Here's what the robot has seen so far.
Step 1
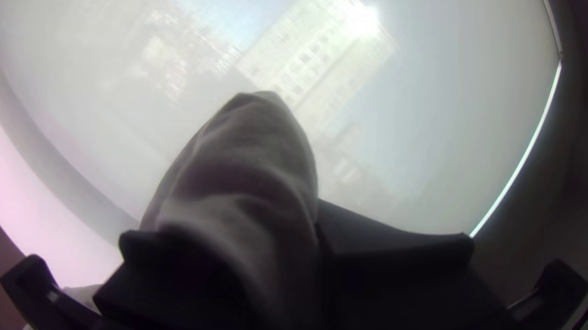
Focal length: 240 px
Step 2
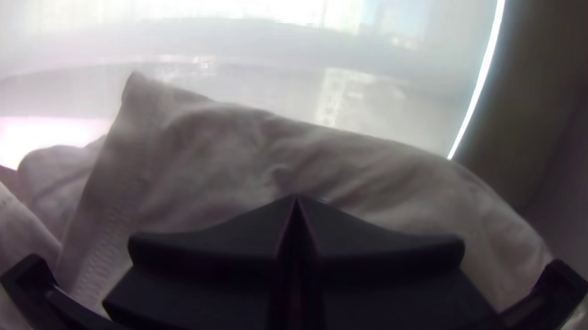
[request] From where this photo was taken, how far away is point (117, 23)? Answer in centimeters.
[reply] 22.7 cm
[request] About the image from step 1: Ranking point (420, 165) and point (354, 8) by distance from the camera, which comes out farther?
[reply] Point (420, 165)
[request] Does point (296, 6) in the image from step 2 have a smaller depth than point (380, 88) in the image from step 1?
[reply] Yes
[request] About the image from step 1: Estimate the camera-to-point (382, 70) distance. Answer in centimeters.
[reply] 29.3 cm
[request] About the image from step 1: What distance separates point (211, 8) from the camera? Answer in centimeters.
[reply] 22.6 cm
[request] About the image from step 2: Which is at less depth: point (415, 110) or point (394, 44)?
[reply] Point (394, 44)
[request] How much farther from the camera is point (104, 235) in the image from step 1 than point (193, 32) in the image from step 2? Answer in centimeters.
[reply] 4.2 cm
